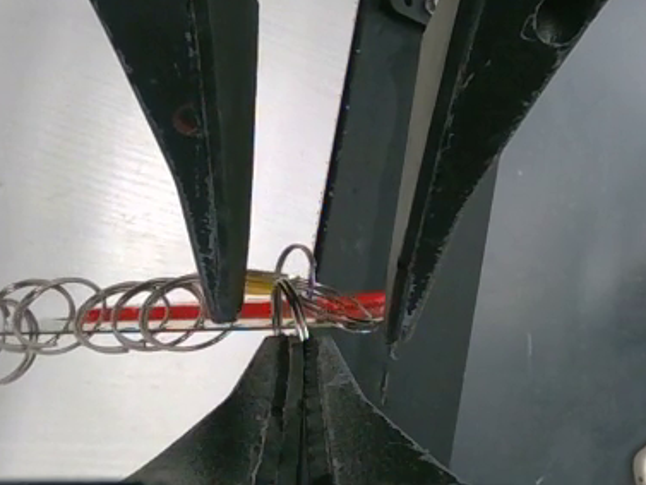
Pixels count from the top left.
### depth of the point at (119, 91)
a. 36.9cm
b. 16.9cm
a

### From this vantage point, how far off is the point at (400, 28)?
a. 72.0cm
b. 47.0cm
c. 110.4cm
b

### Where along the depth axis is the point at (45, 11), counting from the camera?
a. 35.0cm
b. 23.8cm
a

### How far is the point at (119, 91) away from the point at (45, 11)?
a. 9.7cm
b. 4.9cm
b

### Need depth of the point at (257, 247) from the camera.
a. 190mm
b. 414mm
b

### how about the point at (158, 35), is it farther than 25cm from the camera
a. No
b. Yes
a

